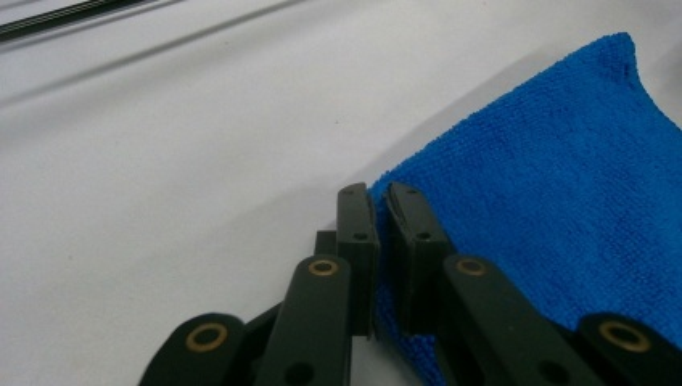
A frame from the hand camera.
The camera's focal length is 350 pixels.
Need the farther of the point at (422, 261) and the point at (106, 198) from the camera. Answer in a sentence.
The point at (106, 198) is further.
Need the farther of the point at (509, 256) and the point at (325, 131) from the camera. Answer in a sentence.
The point at (325, 131) is further.
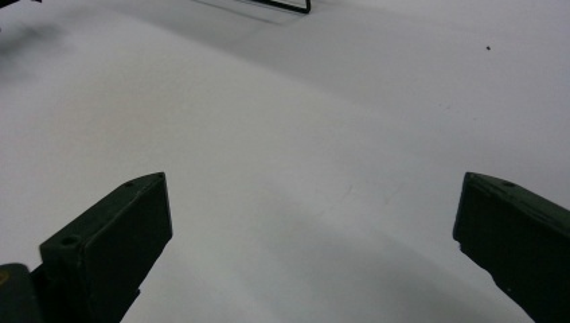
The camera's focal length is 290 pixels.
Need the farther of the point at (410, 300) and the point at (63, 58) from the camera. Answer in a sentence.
The point at (63, 58) is further.
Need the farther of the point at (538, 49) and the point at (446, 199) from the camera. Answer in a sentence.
The point at (538, 49) is further.
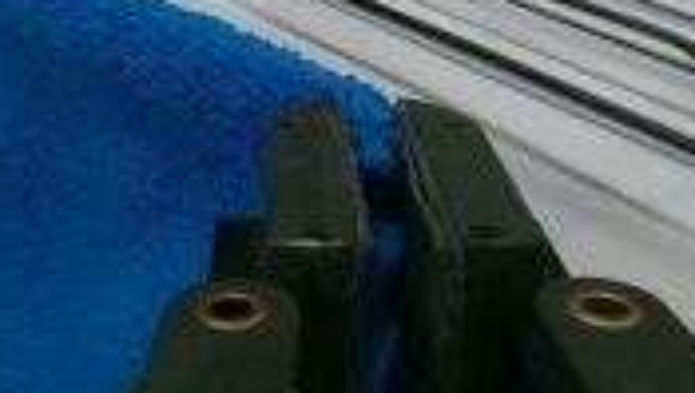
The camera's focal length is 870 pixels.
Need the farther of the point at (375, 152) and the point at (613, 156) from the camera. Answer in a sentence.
The point at (613, 156) is further.
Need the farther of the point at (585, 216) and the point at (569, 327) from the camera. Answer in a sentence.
The point at (585, 216) is further.
